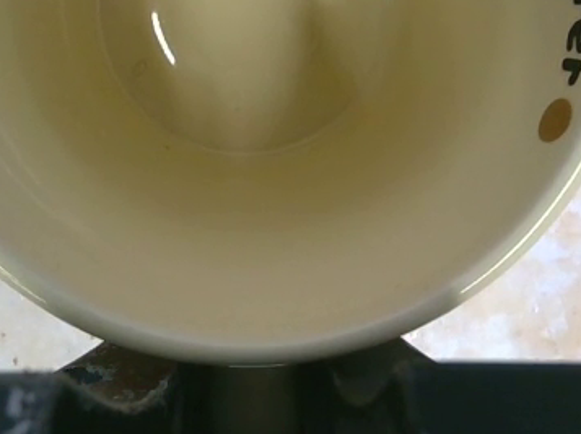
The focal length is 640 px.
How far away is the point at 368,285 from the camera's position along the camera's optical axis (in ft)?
0.282

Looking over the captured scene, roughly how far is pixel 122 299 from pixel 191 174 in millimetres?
53

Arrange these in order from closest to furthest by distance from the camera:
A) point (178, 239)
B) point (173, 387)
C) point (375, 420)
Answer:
point (375, 420)
point (173, 387)
point (178, 239)

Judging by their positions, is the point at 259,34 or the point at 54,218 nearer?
the point at 54,218

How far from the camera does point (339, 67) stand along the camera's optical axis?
0.477ft

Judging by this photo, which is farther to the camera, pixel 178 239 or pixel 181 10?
pixel 181 10

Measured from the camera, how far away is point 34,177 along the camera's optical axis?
0.297 feet

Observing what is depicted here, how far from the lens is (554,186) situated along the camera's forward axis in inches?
3.05

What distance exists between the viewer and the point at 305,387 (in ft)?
0.262

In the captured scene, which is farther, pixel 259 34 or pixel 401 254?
pixel 259 34

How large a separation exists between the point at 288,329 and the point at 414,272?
0.059 feet

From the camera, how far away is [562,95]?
0.267 ft

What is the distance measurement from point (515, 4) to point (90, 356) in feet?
0.256

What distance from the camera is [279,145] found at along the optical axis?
14.8cm

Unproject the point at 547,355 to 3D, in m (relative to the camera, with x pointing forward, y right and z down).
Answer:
(0.191, 0.076, 0.041)

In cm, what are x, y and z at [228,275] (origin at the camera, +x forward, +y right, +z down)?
(9.2, -0.9, 0.8)

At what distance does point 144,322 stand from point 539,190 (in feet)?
0.167

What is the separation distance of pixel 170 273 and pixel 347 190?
3.7 centimetres

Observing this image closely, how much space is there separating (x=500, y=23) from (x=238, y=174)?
6.2cm

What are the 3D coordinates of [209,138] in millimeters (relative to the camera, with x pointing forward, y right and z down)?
(149, -19, -18)

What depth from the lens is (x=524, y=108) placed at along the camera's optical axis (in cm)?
8.7

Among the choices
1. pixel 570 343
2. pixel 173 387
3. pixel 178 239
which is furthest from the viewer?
pixel 570 343

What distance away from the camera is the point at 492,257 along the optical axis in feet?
0.258
